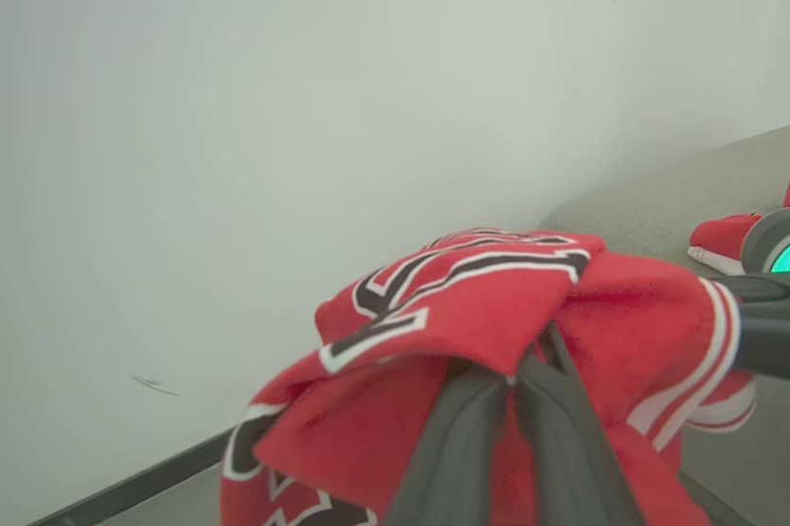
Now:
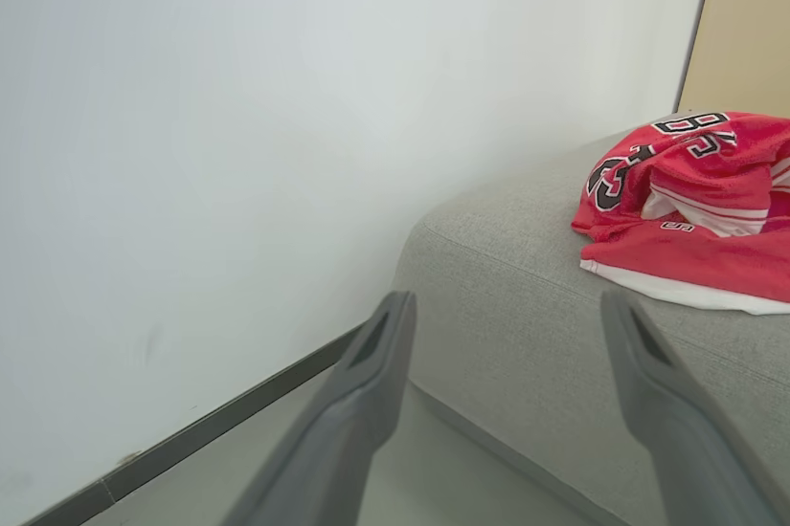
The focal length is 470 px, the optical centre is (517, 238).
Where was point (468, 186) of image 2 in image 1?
[595, 186]
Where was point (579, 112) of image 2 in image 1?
[711, 117]
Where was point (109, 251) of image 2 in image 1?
[325, 225]
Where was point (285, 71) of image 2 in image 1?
[451, 91]
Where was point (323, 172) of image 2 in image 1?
[474, 172]
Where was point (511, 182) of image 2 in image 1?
[632, 184]
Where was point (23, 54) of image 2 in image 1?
[283, 85]
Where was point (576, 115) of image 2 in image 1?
[708, 120]
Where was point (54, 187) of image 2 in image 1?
[295, 178]
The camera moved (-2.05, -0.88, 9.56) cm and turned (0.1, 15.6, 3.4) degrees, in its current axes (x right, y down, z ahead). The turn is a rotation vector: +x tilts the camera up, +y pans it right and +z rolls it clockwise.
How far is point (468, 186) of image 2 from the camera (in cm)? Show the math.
In image 1: (595, 186)
Lens distortion: small
Without the rotation = (595, 186) rotated by (-0.1, -15.6, -3.4) degrees = (463, 186)
Parallax in x = 463 - 468 = -5 px, too small to triangulate
Depth by eye ≈ 91.5 cm
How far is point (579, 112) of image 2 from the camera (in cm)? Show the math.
In image 1: (711, 117)
Lens distortion: small
Without the rotation = (711, 117) rotated by (-0.1, -15.6, -3.4) degrees = (567, 119)
Parallax in x = 567 - 579 = -12 px
Pixels from centre = 567 - 517 = 50 px
Depth = (focal length * move right - pixels from centre * move ahead) / parallax = (470 * (-2.05) - 50 * 9.56) / (-12) = (-963.5 - 478) / (-12) = -1441.5 / (-12) = 120.1 cm
